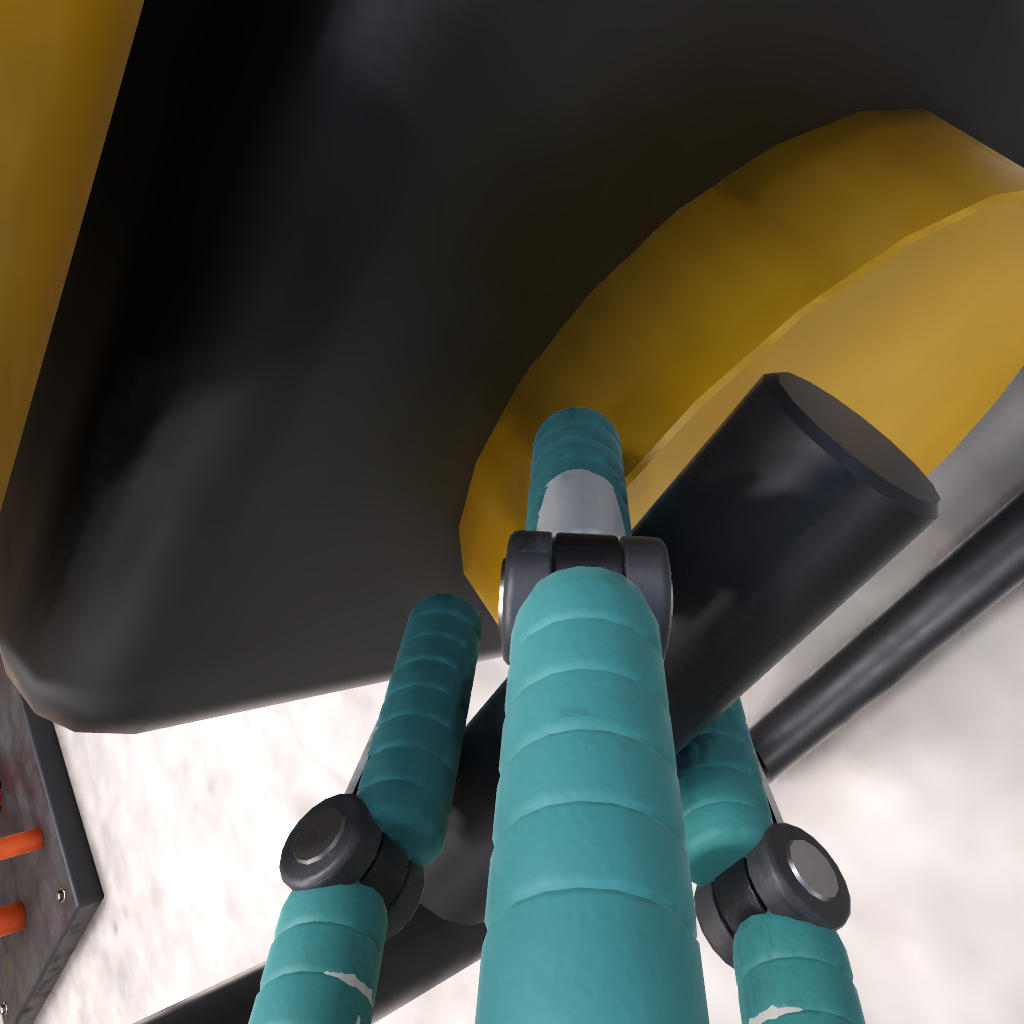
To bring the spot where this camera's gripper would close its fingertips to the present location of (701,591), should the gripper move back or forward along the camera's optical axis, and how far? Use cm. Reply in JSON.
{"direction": "back", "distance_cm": 3.6}

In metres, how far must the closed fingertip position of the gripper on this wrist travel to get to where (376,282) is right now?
0.069

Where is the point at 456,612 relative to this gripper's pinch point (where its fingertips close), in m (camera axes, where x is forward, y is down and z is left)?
(0.010, 0.001, 0.019)

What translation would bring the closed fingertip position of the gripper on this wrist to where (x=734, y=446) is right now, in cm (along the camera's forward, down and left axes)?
(-3.8, -2.4, -1.7)

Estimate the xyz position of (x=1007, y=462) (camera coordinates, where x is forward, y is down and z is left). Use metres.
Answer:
(0.376, -0.024, -0.238)

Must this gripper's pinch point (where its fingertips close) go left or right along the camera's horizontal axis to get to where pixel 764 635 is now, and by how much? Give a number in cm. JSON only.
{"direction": "right", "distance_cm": 2.1}

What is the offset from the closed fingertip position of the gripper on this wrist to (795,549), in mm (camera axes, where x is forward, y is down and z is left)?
(-42, -13, -22)

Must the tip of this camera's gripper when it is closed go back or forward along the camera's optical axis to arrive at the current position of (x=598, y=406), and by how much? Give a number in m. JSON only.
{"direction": "forward", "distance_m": 0.042}

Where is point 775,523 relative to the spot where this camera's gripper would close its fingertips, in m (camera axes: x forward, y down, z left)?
(-0.043, -0.016, -0.020)

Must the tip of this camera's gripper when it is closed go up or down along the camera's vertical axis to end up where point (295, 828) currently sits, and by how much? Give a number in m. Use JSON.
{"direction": "down", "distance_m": 0.027}

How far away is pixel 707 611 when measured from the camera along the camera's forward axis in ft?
0.306

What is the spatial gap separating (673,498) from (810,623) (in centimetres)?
2.2

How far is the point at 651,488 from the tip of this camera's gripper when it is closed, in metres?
0.055

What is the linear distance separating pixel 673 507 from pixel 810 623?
2.1 cm

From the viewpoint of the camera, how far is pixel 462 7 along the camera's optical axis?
11.6 cm

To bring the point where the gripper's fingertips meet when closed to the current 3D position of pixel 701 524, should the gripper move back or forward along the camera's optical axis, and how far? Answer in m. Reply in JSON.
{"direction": "back", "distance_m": 0.037}

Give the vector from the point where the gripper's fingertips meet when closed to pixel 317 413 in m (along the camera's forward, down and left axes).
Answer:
(0.029, -0.037, 0.049)

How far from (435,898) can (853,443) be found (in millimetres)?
96

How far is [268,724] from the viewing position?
839 mm

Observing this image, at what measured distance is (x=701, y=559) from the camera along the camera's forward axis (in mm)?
93
